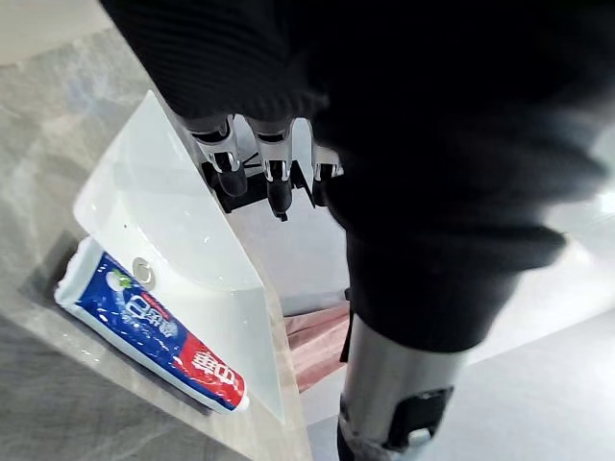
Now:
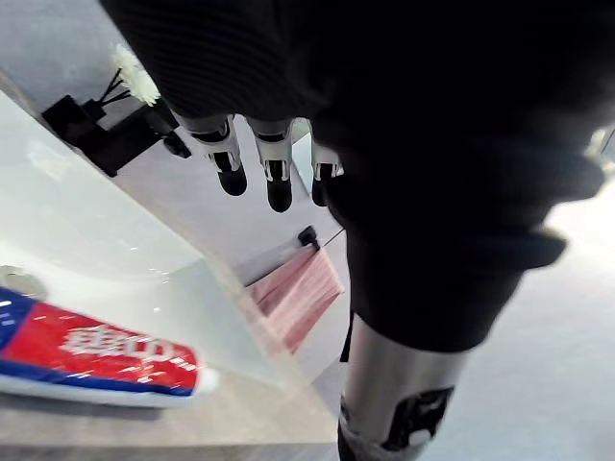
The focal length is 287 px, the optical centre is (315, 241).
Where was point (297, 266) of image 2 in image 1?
[334, 316]
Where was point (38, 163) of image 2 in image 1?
[189, 198]
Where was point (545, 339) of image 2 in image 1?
out of view
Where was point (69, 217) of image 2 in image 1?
[191, 234]
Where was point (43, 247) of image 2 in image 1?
[168, 248]
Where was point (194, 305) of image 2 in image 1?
[243, 323]
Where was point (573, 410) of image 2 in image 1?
out of view
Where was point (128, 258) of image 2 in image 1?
[213, 271]
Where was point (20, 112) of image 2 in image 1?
[193, 167]
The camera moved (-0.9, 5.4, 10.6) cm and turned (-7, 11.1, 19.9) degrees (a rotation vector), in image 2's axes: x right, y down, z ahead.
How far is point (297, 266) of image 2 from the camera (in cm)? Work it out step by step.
Match in image 1: (334, 316)
Lens distortion: small
Corrected for the turn = (334, 316) rotated by (7, -11.1, -19.9) degrees = (297, 279)
Shift in y = 279 - 266 = 13 px
Pixels from centre = 279 - 241 = 38 px
Depth = (focal length * move down - pixels from centre * move ahead) / shift = (287 * 5.4 - 38 * 10.6) / 13 = (1549.8 - 402.8) / 13 = 1147 / 13 = 88.2 cm
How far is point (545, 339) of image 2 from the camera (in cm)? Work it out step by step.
Match in image 1: out of view, so can't triangulate
Estimated depth ≈ 124.7 cm
